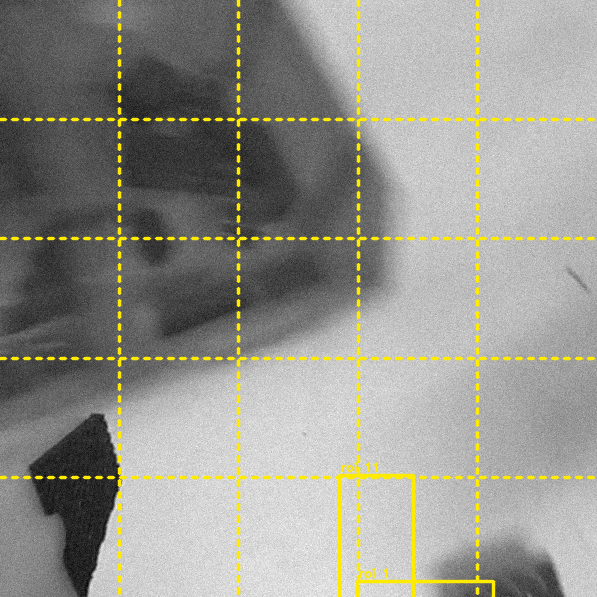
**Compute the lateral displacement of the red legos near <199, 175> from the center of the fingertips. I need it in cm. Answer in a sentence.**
The sideways correction needed to align the end effector with the red legos near <199, 175> is 13.2 cm to the left.

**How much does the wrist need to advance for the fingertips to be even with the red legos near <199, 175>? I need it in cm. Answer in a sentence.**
Measured along the approach axis, the fingertips are short of the red legos near <199, 175> by 33.1 cm.

